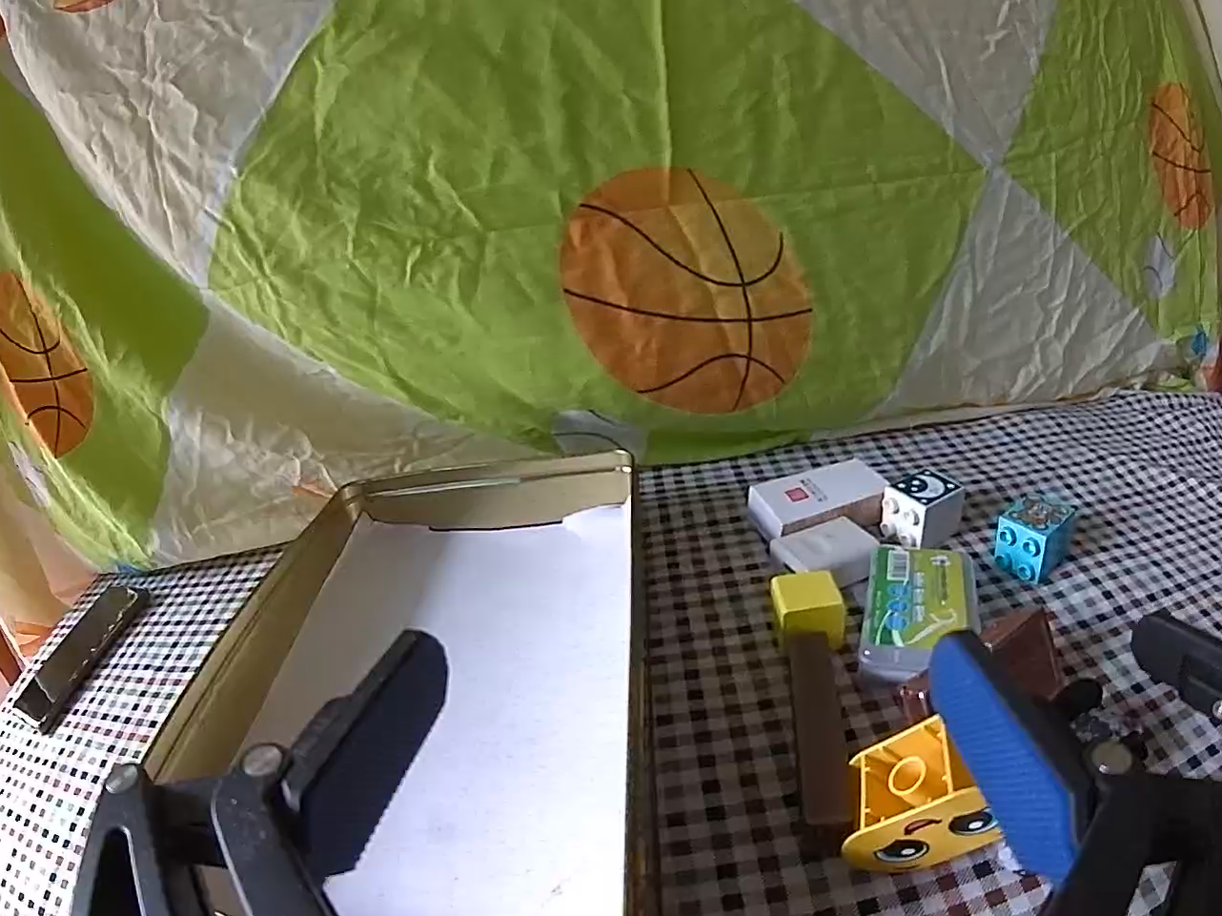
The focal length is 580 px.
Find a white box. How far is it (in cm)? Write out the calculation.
Location: (847, 490)
Endpoints: (747, 507), (883, 491)
Size in pixels = √((883 - 747)² + (507 - 491)²) = 137 px
Actual size ≈ 7.8 cm
Depth = focal length · actual size / size in pixels = 580 · 7.8 / 137 = 33.0 cm
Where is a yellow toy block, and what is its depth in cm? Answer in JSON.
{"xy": [922, 812], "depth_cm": 12.9}
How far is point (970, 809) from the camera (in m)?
0.127
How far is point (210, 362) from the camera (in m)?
0.300
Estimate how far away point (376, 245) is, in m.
0.280
